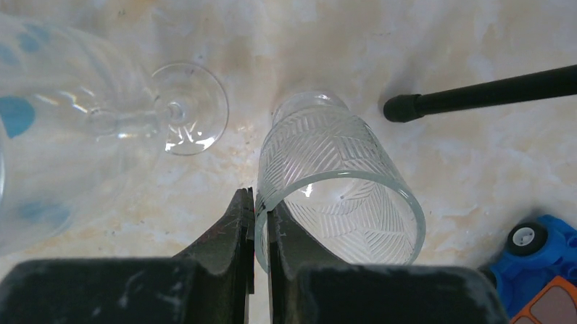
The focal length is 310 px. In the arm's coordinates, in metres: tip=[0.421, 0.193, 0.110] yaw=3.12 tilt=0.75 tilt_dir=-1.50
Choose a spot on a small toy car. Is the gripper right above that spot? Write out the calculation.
Small toy car: pixel (539, 254)
Where the gripper would land: (273, 165)
Gap right in the picture ≈ 0.178 m
Gap up in the picture ≈ -0.053 m
Picture right, in the arm's axes = (cos(yaw), sin(yaw)) = (cos(3.12), sin(3.12)) = (-1.000, 0.022)
Picture up, in the arm's axes = (-sin(yaw), cos(yaw)) = (-0.022, -1.000)
Move = gap right · picture right + gap up · picture up = 0.178 · (-1.000, 0.022) + (-0.053) · (-0.022, -1.000) = (-0.177, 0.057) m
Goal = tip + move = (0.421, 0.193) + (-0.177, 0.057) = (0.244, 0.250) m
Distance to move = √((-0.177)² + 0.057²) = 0.186 m
Lined up (within 0.02 m)? 0.186 ≥ 0.02, so no
